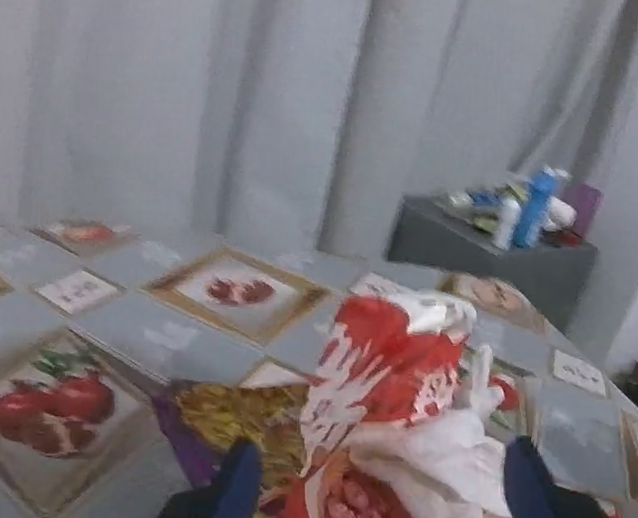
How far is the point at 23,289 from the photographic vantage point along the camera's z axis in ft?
1.208

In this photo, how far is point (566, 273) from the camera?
3.915 ft

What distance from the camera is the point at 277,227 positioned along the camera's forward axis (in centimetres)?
114.9

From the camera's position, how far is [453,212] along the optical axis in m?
1.149

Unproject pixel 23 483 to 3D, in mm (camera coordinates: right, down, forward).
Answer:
(-154, 105, 202)

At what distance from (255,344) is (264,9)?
876 mm

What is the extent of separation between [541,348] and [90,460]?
0.404 meters

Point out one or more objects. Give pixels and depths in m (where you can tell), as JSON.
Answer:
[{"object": "red-and-white plastic bag", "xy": [389, 367]}, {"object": "pale curtain", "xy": [213, 10], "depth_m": 0.961}, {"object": "dark cabinet", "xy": [498, 262], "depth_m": 0.987}, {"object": "white crumpled bag", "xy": [457, 479], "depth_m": 0.185}, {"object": "table", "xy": [68, 317], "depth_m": 0.347}]

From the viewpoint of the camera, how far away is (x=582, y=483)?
0.897 feet

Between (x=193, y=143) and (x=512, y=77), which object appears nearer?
(x=193, y=143)

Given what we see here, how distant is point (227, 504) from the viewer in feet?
0.285

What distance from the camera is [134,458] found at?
0.239m

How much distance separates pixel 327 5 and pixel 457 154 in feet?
1.768

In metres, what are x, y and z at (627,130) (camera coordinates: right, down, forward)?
(0.923, -0.429, 1.288)

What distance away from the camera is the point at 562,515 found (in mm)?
73

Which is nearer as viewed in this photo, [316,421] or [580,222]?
[316,421]

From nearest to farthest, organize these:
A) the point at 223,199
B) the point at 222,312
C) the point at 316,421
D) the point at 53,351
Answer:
the point at 316,421
the point at 53,351
the point at 222,312
the point at 223,199

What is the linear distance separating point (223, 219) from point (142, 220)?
19.4 cm
